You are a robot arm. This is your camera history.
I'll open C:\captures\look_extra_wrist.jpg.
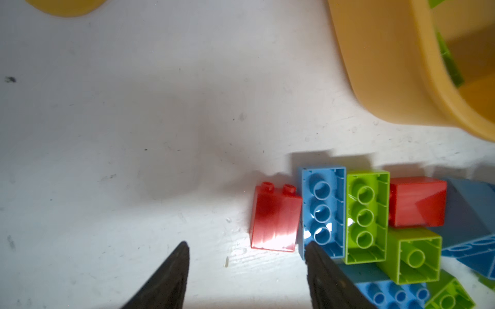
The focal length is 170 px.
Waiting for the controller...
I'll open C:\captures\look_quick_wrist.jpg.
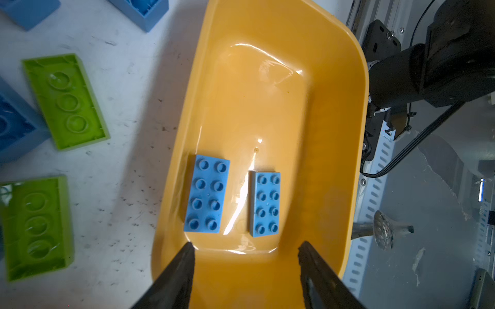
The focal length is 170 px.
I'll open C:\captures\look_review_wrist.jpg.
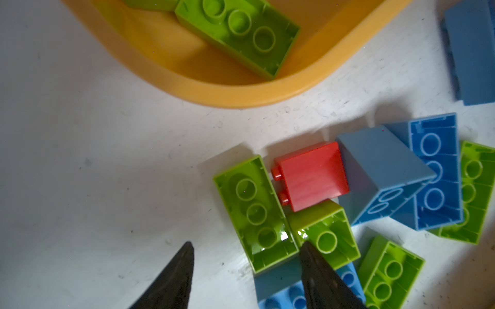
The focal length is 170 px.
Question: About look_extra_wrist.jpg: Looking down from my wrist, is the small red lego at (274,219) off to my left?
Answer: No

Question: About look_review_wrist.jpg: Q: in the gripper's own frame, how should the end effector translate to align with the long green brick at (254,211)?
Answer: 0.6 cm right, 0.6 cm up

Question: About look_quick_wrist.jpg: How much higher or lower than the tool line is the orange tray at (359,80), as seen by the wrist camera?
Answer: 6.8 cm up

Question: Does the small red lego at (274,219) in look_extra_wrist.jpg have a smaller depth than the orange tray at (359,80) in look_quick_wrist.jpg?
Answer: Yes

